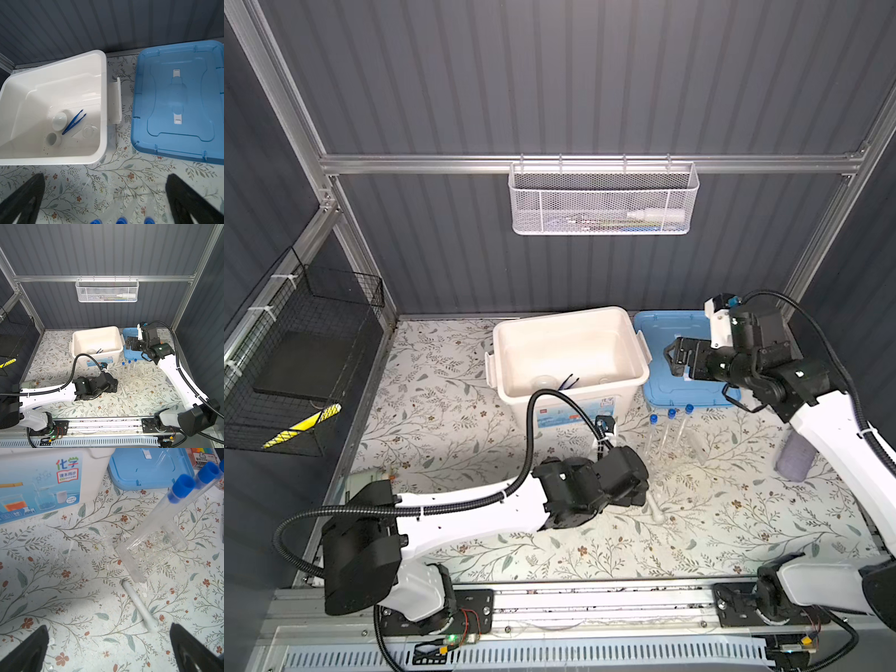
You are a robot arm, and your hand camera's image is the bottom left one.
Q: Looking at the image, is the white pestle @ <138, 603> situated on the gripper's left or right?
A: For the white pestle @ <138, 603>, it's right.
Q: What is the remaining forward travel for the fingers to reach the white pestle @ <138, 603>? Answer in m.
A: Around 0.110 metres to go.
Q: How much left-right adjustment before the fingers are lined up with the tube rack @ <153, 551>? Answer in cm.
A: 10.0 centimetres right to line up with the tube rack @ <153, 551>.
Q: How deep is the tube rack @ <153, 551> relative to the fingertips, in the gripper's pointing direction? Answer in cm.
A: 19.3 centimetres along the approach axis.
